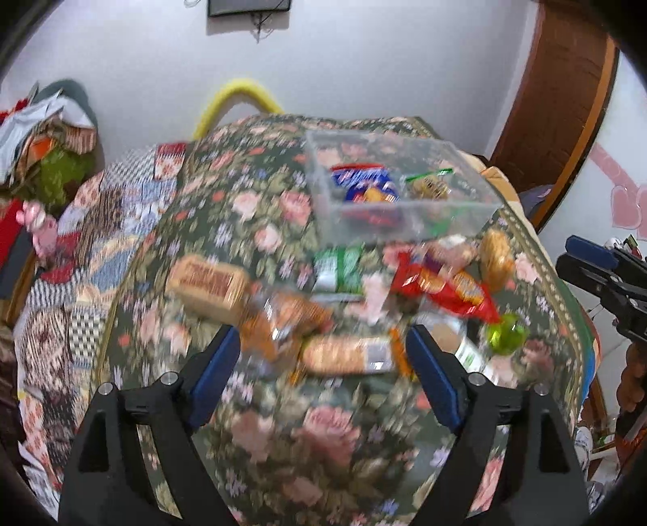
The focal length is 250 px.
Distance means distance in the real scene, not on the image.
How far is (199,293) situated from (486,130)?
98.07 inches

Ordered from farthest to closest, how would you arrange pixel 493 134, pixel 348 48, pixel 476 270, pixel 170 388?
pixel 493 134 → pixel 348 48 → pixel 476 270 → pixel 170 388

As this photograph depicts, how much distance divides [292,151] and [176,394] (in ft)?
1.35

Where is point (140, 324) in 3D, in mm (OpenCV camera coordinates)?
(-230, 79, 243)

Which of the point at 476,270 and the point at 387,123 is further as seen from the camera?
the point at 387,123

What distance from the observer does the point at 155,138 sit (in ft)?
3.49

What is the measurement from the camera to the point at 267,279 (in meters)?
0.27

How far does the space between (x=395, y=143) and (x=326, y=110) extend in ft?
3.98

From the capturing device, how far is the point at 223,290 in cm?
20.5

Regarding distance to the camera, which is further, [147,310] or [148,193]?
[148,193]

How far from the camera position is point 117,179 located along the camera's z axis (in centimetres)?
57.7

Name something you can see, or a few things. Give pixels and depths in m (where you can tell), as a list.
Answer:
- clear plastic bin (323,170)
- brown biscuit pack (210,283): 0.207 m
- green-edged snack bag (428,186): 0.322 m
- green cup (505,333): 0.206 m
- blue biscuit bag (361,184): 0.300 m
- patchwork cloth (93,226)

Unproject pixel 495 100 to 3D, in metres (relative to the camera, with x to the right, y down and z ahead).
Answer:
(1.467, -1.381, 1.404)

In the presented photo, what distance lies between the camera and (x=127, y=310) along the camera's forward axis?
0.26m

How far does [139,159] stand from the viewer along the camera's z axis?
60.3 centimetres

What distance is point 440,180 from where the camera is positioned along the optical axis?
31.9 cm

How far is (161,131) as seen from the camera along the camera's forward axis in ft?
3.45

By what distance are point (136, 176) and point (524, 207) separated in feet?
6.98
